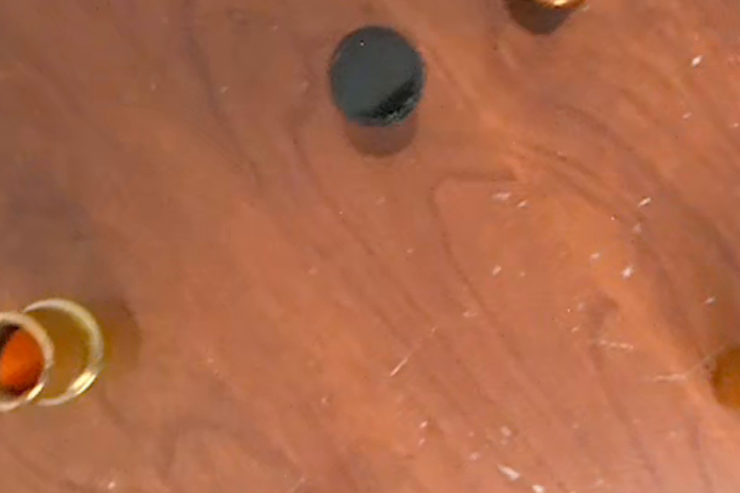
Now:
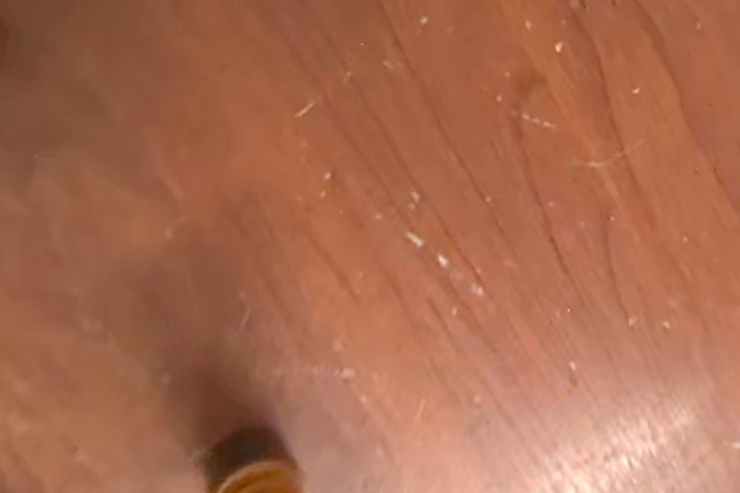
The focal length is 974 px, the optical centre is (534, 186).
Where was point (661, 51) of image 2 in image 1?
[730, 258]
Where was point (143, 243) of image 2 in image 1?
out of view
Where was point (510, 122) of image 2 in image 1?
[589, 349]
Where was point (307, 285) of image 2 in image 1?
out of view
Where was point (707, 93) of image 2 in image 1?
out of view
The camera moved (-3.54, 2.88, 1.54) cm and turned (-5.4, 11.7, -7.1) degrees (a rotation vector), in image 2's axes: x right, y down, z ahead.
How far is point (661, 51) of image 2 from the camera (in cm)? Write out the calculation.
In image 1: (730, 258)
Lens distortion: small, but non-square pixels can throw off triangulation
Depth ≈ 25.3 cm
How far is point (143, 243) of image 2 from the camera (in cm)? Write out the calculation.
In image 1: out of view, so can't triangulate
Depth ≈ 21.0 cm
